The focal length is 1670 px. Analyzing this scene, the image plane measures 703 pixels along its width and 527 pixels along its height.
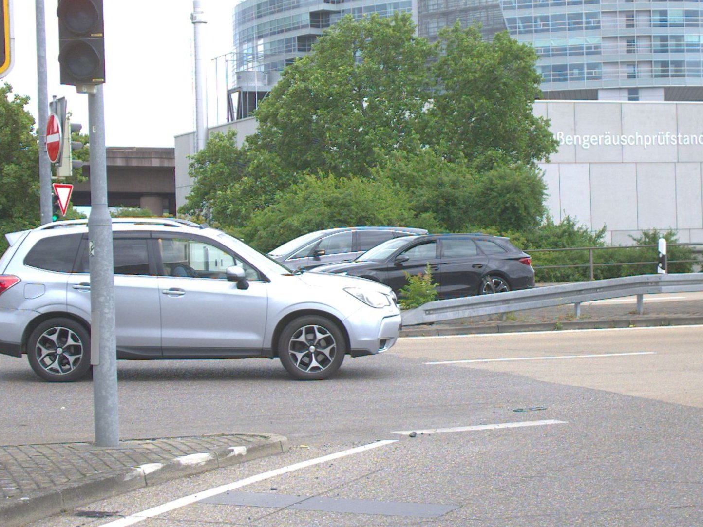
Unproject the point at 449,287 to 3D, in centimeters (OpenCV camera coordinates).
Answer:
(149, 36, 2539)

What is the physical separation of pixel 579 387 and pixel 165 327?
431 cm

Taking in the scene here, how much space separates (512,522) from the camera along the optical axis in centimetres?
877

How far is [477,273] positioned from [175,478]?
71.8 ft

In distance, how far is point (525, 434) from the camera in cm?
1292

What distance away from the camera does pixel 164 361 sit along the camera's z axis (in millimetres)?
17478

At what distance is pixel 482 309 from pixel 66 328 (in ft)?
31.4

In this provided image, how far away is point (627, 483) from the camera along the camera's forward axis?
1039 centimetres

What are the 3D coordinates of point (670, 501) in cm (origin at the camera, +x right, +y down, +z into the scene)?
(179, 133, 945)

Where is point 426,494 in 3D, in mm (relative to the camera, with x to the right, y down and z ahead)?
(443, 1358, 9912)

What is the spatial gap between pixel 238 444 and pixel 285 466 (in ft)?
2.36

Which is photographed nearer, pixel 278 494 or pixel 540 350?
pixel 278 494

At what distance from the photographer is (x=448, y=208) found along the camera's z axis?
53756 millimetres

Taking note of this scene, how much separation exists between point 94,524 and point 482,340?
15.5 meters

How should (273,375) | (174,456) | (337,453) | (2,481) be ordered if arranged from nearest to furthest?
(2,481) → (174,456) → (337,453) → (273,375)

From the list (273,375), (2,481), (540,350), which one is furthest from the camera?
(540,350)

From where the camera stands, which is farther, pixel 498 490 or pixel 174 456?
pixel 174 456

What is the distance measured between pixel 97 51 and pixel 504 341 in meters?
13.6

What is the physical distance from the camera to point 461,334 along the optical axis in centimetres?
2477

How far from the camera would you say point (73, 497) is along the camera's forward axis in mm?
8876

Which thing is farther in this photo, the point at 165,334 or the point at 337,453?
the point at 165,334

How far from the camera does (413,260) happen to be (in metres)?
31.1

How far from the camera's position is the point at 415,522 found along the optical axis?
342 inches
